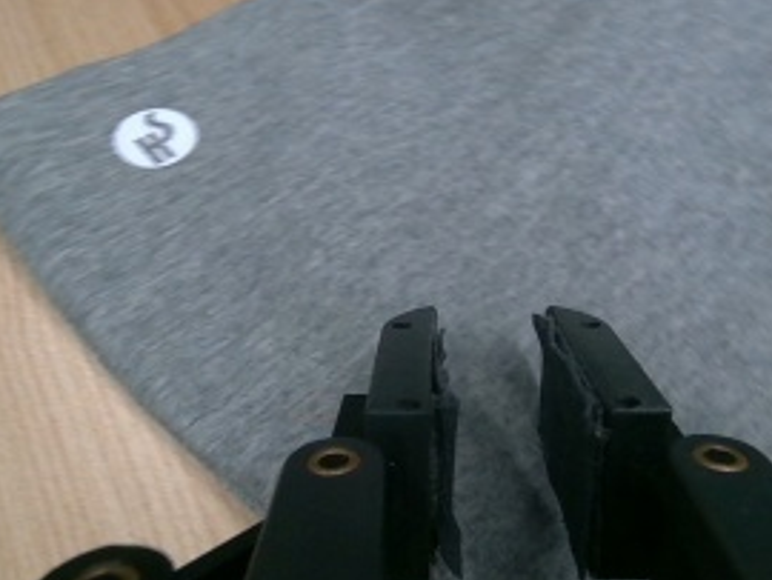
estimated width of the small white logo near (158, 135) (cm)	2.0
